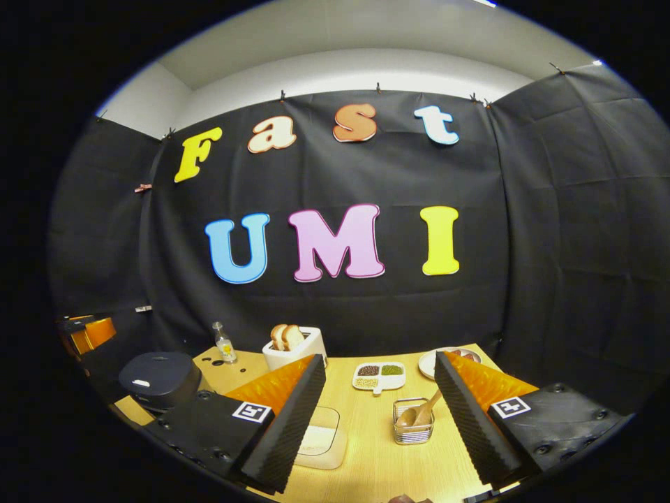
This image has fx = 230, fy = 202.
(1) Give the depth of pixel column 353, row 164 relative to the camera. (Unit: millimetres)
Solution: 884 mm
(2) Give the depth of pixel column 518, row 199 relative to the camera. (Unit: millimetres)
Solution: 750 mm
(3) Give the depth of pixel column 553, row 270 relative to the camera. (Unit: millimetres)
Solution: 563 mm
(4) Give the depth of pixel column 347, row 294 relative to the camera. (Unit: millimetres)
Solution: 860 mm
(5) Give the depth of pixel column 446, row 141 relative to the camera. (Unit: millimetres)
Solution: 869 mm
